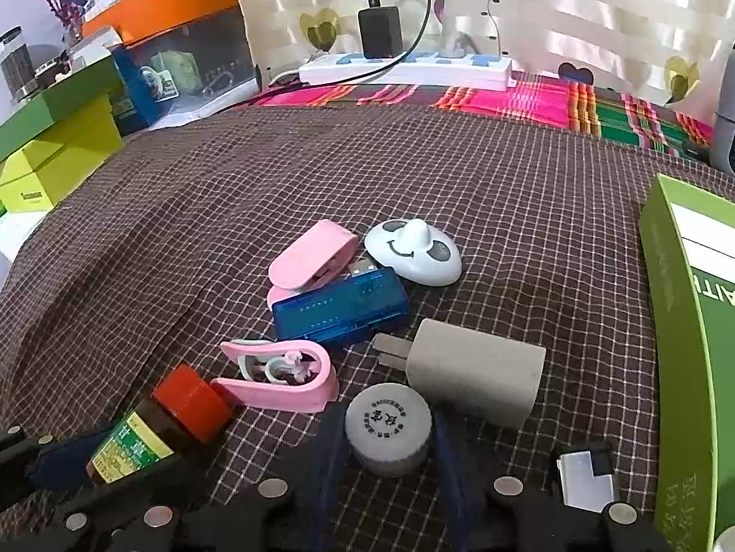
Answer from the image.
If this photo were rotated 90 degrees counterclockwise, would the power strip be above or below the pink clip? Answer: Above.
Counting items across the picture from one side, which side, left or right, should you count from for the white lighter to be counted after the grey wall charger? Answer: Left.
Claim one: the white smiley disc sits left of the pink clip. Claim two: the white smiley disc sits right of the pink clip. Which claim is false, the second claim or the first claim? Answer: The first claim.
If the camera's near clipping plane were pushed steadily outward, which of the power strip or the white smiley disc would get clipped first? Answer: The white smiley disc.
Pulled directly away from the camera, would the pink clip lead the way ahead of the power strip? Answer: No.
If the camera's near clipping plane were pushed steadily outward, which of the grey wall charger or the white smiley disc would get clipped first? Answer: The grey wall charger.
